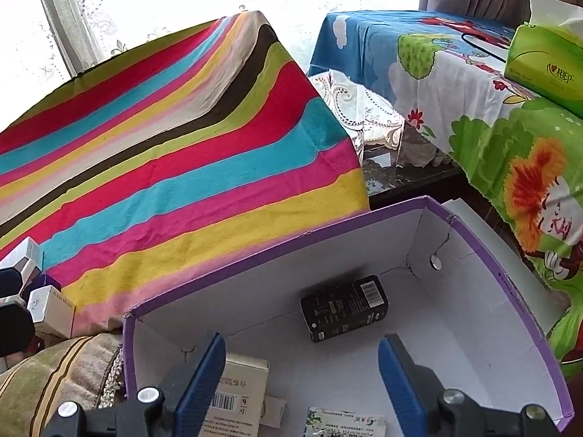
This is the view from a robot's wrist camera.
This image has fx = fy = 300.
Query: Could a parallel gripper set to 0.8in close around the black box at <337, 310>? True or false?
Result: False.
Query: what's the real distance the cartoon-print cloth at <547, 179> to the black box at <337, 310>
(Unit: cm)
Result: 26.1
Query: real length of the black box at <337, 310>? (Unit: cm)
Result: 8.3
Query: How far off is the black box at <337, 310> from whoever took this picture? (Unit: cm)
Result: 28.8
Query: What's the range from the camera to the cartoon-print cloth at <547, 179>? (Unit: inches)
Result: 8.7
